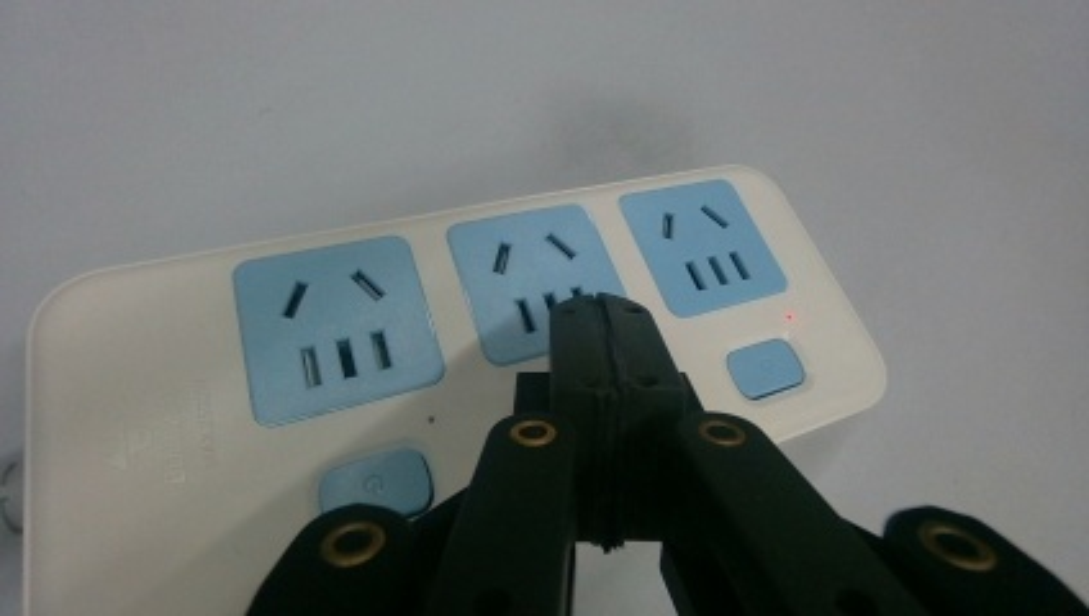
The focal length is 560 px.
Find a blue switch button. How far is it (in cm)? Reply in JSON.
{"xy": [766, 365], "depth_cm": 12.3}
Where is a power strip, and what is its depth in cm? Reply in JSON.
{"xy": [273, 378], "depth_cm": 10.0}
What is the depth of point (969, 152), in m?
0.225
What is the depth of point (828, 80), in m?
0.227
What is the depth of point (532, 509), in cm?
5.9
